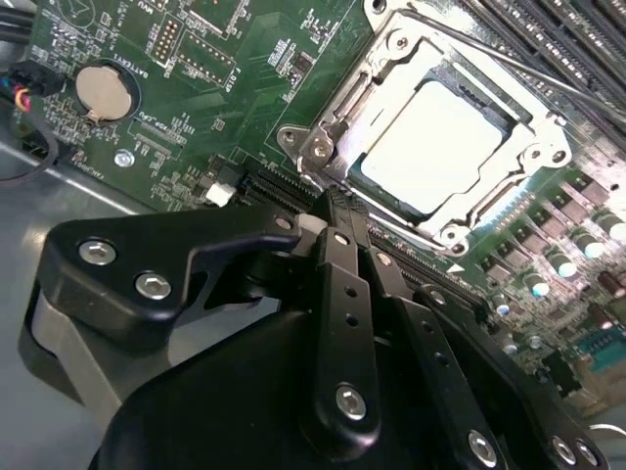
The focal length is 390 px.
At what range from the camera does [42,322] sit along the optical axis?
72 mm

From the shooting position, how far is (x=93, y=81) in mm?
139

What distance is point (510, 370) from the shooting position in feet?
0.318

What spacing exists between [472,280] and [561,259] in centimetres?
4.0

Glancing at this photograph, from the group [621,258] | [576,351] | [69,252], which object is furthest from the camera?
[576,351]

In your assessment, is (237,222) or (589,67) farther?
(589,67)

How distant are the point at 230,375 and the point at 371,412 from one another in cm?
2.4

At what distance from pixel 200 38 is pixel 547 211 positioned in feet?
0.514

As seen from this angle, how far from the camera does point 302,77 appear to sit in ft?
0.466

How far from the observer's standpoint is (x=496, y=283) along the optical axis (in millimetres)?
193

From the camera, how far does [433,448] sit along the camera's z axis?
0.218 ft

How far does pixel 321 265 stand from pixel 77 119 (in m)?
0.121

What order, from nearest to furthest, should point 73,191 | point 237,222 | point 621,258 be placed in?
point 237,222, point 73,191, point 621,258

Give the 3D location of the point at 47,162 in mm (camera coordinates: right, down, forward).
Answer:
(-99, -27, 143)

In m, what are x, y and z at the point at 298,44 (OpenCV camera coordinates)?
(-0.004, -0.066, 0.136)

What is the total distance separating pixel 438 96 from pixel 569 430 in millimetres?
106

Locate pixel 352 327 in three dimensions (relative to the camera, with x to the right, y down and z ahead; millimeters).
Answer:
(9, 20, 81)

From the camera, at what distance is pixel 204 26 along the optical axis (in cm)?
13.4

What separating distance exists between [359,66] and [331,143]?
2.9 centimetres

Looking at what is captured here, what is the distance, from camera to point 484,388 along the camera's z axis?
0.315ft

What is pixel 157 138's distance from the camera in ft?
0.513

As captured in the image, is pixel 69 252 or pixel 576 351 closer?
pixel 69 252
